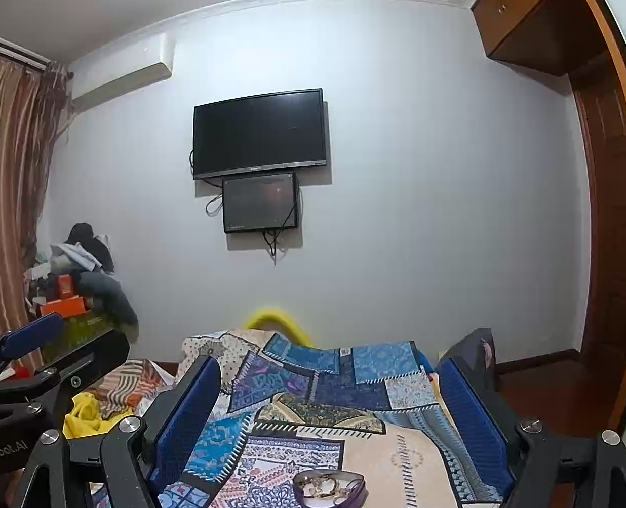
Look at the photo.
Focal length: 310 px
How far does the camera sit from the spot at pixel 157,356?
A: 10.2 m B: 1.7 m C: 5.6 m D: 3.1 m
B
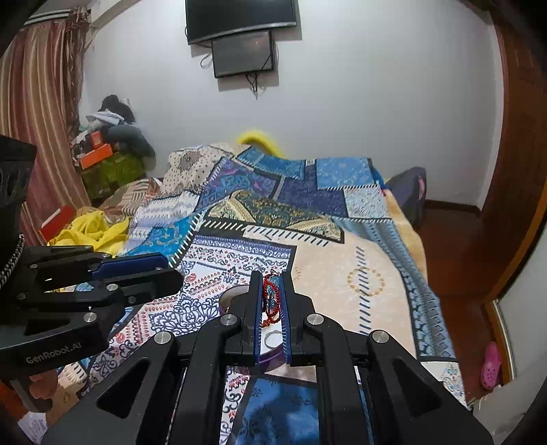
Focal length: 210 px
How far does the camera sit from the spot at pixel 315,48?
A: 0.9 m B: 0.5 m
A
